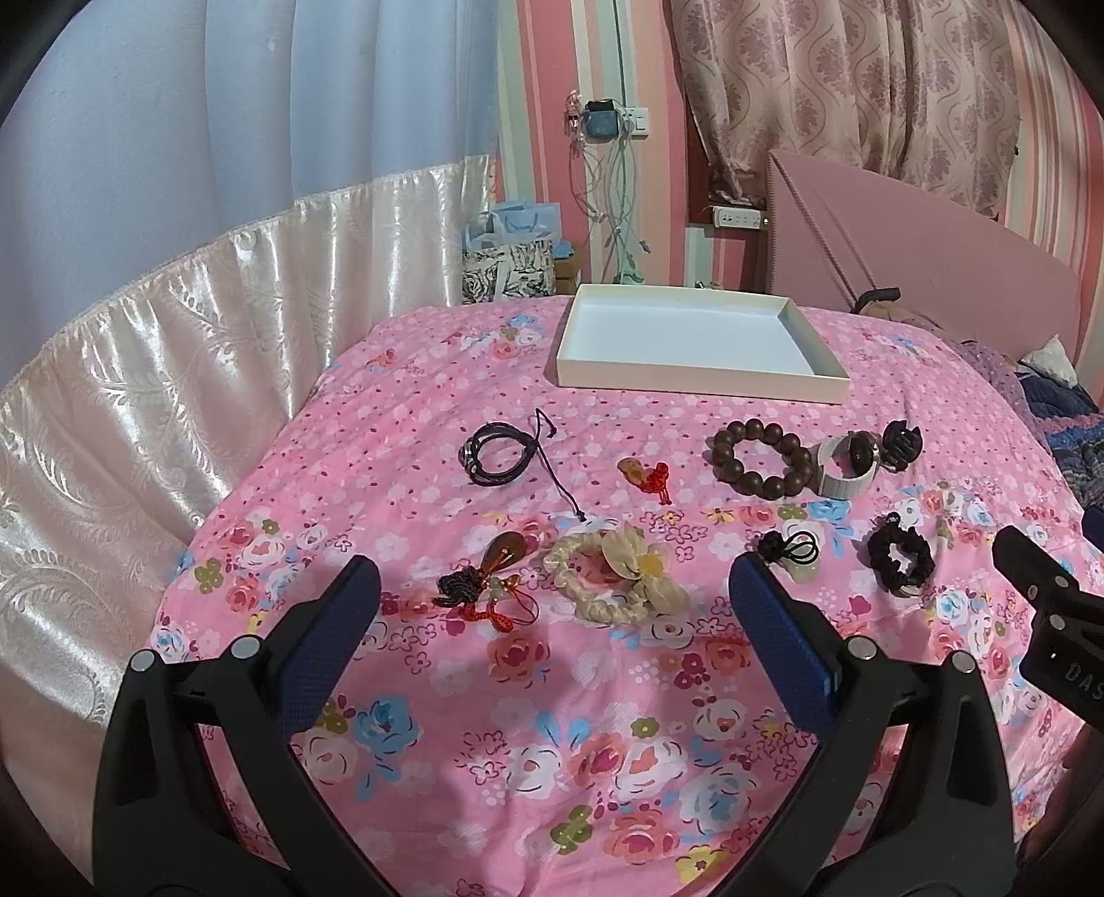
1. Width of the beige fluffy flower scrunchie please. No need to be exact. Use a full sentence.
The true width of the beige fluffy flower scrunchie is 7 centimetres.
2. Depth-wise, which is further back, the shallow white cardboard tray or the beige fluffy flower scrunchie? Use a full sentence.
Of the shallow white cardboard tray and the beige fluffy flower scrunchie, the one farther from the camera is the shallow white cardboard tray.
